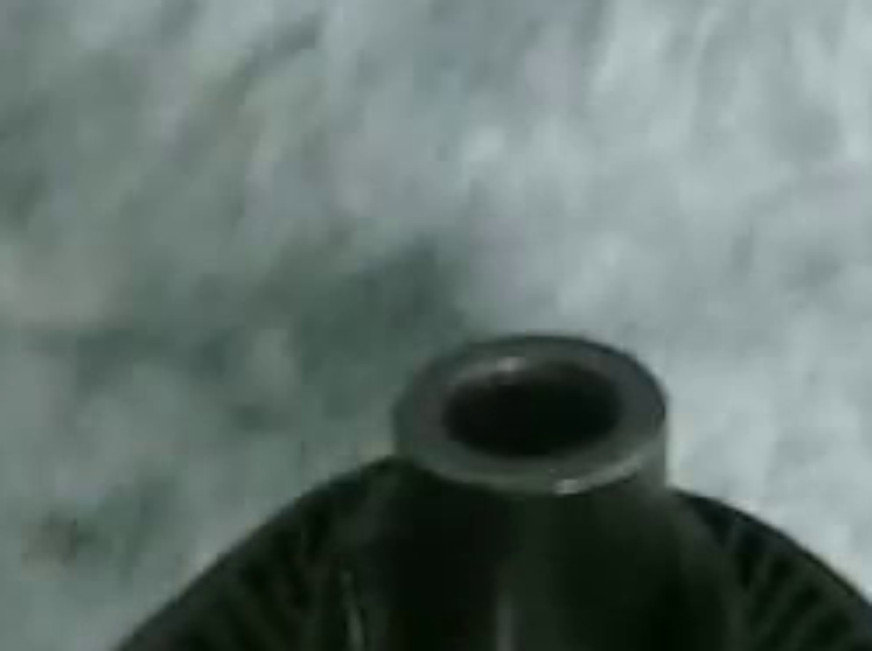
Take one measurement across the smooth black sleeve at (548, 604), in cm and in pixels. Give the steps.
Real size ≈ 2.3 cm
Opposite edges: (370, 611), (689, 599)
Size in the image = √((689 − 370)² + (611 − 599)²) = 319 px
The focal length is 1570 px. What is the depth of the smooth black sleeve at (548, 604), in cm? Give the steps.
Depth = focal length × real size / size in the image = 1570 × 2.3 / 319 = 11.3 cm
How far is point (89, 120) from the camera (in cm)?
13.9
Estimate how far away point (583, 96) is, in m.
0.13
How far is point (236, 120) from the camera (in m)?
0.14
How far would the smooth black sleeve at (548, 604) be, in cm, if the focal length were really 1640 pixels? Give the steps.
Depth = focal length × real size / size in the image = 1640 × 2.3 / 319 = 11.8 cm
